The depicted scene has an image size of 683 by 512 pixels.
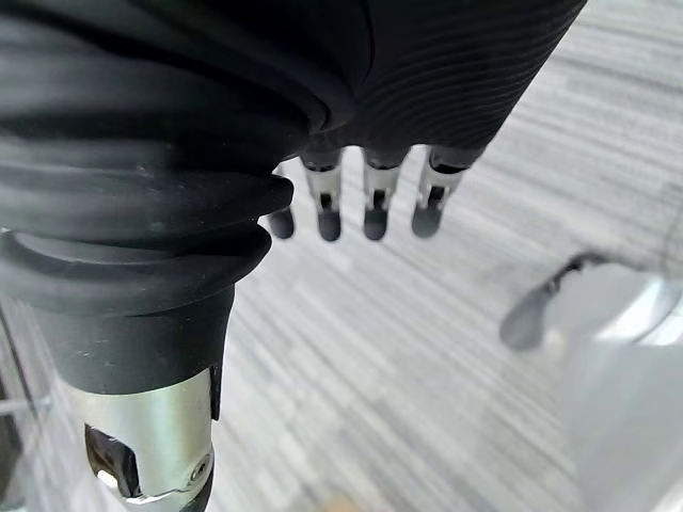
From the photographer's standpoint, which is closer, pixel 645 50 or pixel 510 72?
pixel 510 72

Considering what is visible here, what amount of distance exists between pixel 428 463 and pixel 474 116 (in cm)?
62.4

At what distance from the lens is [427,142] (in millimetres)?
91

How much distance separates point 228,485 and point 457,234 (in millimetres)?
805

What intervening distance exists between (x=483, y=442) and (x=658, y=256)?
37.1cm

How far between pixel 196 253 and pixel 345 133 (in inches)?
2.07

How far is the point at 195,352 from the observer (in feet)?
0.231

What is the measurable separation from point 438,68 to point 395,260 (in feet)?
1.862

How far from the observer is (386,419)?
0.604m

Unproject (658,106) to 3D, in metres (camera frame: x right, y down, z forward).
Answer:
(0.461, -0.235, 0.444)

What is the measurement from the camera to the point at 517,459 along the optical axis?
50.0cm

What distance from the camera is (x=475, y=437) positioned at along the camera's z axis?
530 mm

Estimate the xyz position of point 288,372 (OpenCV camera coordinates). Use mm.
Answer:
(-104, 233, 731)

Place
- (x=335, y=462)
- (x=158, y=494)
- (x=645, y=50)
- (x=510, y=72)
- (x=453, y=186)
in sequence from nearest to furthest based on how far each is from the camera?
1. (x=510, y=72)
2. (x=158, y=494)
3. (x=453, y=186)
4. (x=645, y=50)
5. (x=335, y=462)

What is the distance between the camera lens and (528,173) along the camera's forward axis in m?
0.521

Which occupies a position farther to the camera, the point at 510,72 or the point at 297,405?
the point at 297,405

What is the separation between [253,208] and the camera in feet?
0.205

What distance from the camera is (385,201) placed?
0.525ft

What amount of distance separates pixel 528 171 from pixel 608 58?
0.197m

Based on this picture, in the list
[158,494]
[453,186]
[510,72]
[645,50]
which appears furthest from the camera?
[645,50]

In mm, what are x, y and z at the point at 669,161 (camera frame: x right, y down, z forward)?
(464, -152, 435)

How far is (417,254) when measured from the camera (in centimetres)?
59.9

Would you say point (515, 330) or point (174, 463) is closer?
point (174, 463)
